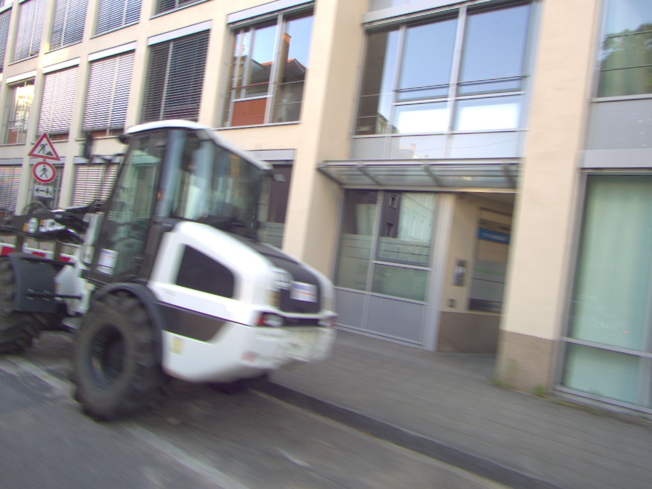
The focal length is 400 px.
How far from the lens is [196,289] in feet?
10.7

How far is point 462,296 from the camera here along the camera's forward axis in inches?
302

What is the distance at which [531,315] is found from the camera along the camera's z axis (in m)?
5.59

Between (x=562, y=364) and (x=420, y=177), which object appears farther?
(x=420, y=177)

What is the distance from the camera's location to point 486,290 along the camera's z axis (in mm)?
7839

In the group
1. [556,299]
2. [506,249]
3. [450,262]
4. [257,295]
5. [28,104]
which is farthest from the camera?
[28,104]

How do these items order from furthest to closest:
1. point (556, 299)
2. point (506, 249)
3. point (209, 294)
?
point (506, 249) > point (556, 299) > point (209, 294)

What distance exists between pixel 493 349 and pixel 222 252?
665 cm

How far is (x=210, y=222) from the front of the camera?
150 inches

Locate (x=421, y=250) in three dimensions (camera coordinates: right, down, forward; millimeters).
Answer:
(1860, 120, 7786)

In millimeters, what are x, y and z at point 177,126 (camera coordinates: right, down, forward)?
(-1325, -1014, 3628)

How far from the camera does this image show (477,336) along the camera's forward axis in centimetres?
779

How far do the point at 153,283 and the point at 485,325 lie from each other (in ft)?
21.6

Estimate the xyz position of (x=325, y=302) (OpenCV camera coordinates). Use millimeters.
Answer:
(-4, 541, 3832)

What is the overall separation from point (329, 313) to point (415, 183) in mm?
4602

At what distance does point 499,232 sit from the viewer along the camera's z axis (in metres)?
7.97

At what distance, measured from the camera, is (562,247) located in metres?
5.48

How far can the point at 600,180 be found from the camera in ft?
18.7

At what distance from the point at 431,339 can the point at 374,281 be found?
1582 millimetres

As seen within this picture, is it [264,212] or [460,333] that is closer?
[264,212]

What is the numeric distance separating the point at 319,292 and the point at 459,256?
15.2 feet

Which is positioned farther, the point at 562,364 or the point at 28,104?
the point at 28,104

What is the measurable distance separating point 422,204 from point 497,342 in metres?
3.08
